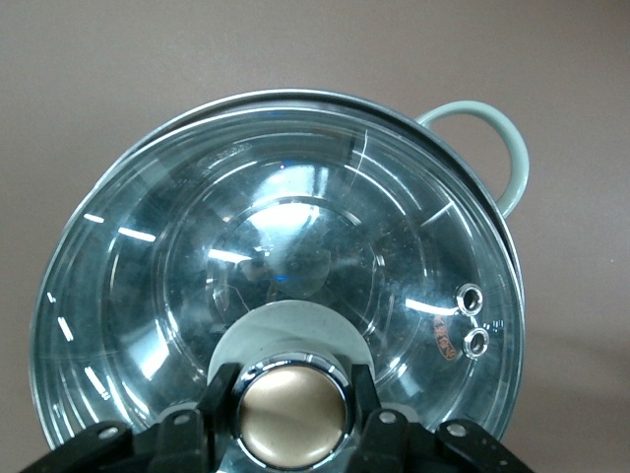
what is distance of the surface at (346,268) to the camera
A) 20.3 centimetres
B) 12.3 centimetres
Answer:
A)
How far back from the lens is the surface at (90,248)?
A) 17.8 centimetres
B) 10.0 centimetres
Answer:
A)
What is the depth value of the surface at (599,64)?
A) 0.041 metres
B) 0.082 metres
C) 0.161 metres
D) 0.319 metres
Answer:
D)
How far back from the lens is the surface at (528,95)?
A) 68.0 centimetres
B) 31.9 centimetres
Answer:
B)
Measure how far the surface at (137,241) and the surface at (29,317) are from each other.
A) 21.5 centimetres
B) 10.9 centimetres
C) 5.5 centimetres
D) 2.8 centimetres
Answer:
A)
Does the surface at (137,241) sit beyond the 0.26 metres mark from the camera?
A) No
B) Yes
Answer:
A)
